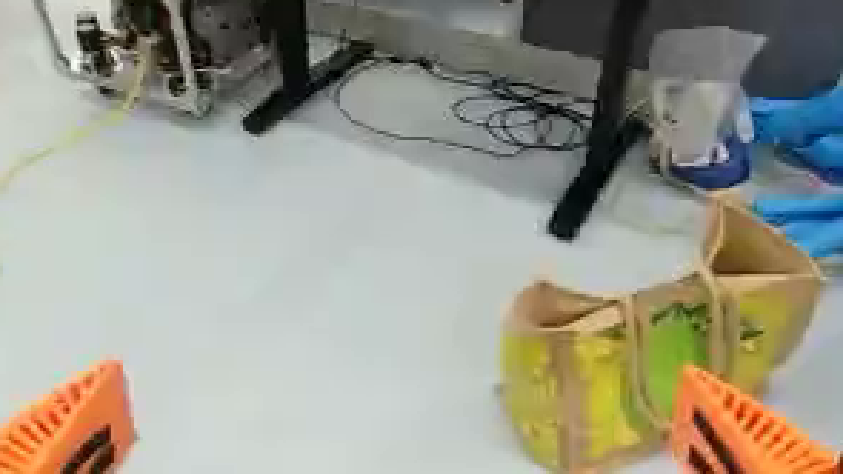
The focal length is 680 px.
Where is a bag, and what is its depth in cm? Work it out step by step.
Location: (592, 366)
Opposite edges: (506, 408), (813, 262)
Apparent span = √((813 − 506)² + (408 − 262)²) = 340 px
True span ≈ 51.6 cm
Depth = focal length × true span ÷ apparent span = 680 × 51.6 ÷ 340 = 103.2 cm
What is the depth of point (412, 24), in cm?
214.1
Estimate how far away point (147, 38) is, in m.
1.758
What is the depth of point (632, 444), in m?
1.101
